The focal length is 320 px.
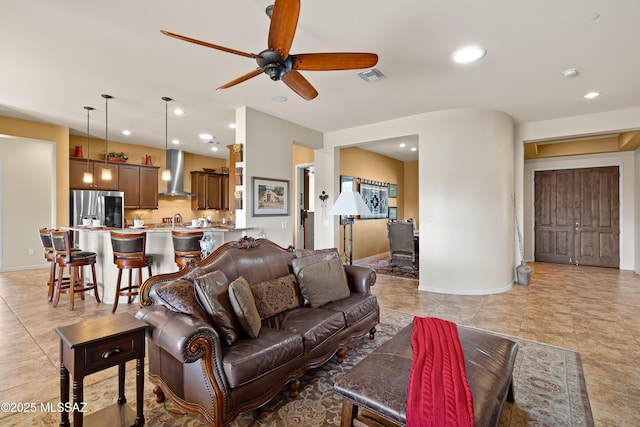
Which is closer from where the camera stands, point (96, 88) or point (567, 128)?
point (96, 88)

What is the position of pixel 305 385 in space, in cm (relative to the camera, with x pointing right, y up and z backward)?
(-11, -129, -237)

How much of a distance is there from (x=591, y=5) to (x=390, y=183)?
6878 millimetres

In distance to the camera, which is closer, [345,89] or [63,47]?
[63,47]

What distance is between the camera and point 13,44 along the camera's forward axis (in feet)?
9.79

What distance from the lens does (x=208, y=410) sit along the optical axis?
5.85 feet

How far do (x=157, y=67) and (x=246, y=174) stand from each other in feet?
5.75

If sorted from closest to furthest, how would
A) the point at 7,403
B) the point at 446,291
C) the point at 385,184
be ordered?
the point at 7,403 < the point at 446,291 < the point at 385,184

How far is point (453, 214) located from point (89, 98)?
225 inches

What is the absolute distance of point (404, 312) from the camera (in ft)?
13.4

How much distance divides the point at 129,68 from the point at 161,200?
18.2ft

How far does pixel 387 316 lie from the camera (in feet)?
12.8

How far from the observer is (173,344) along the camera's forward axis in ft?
5.69

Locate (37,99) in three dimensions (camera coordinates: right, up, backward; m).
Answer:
(-4.07, 1.64, -4.54)

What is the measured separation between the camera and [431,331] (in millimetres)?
2135

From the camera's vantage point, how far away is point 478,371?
1713mm

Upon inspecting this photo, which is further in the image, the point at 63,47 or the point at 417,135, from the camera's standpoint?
the point at 417,135

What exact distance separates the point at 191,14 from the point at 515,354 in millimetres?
3427

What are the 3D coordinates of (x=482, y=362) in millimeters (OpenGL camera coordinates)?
(935, -857, -1812)

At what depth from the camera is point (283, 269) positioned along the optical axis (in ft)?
10.0

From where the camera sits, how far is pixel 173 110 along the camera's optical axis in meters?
5.02

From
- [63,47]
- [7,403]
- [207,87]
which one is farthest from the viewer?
[207,87]

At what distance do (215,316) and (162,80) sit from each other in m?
3.14
